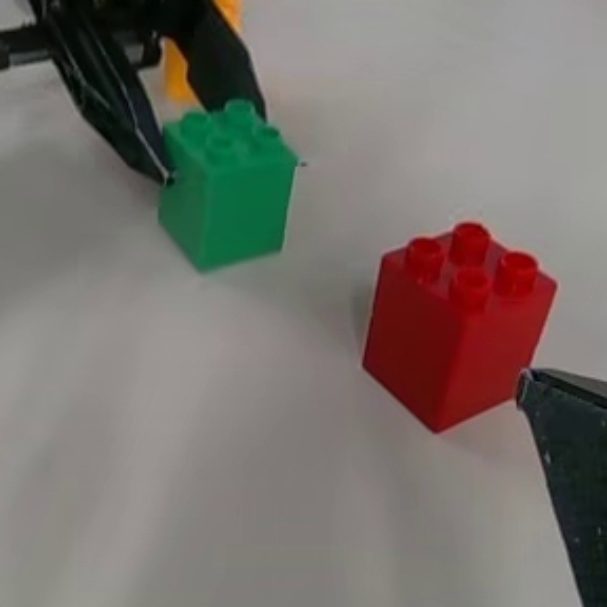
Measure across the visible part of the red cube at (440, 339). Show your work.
Actual size ~ 5.0 cm
Opposite edges: (405, 407), (494, 240)
Size in pixels = sqrt((494 - 405)**2 + (407 - 240)**2) = 189 px
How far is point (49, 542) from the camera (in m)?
0.19
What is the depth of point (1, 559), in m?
0.18
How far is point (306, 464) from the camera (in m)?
0.21
